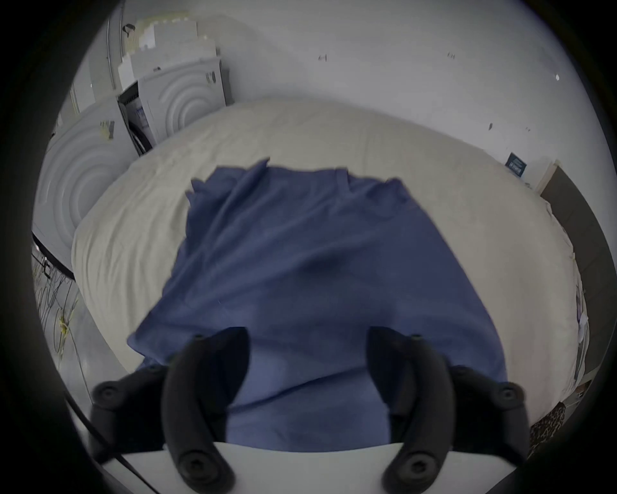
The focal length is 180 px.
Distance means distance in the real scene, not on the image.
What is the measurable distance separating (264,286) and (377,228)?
6.55 inches

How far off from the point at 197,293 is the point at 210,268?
3.4 centimetres

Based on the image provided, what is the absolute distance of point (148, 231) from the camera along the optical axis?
0.237 m

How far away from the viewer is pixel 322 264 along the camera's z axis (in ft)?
0.675

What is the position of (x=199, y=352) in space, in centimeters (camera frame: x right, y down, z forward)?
(-4.9, 4.7, 6.3)

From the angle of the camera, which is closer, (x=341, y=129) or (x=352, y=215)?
(x=352, y=215)

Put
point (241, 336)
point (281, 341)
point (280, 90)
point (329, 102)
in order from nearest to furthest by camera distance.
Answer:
point (241, 336), point (281, 341), point (329, 102), point (280, 90)

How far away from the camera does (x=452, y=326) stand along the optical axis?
165 millimetres

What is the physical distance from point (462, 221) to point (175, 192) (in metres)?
0.553

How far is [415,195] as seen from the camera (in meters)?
0.290

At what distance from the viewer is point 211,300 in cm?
17.9

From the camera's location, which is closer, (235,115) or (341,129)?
(341,129)

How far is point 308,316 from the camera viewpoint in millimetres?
174

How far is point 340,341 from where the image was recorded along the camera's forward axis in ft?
0.526

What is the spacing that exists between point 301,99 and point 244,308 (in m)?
1.010

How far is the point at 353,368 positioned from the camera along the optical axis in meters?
0.144

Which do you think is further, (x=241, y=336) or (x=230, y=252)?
(x=230, y=252)

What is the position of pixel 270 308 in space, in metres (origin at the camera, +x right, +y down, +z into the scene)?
(-0.040, 0.063, 0.178)

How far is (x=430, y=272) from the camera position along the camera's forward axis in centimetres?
20.7

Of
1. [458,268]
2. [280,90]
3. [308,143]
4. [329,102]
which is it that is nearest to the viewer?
[458,268]

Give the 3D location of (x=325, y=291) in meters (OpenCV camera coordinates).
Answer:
(0.017, 0.047, 0.190)

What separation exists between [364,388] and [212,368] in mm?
141

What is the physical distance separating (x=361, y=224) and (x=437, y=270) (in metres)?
0.126
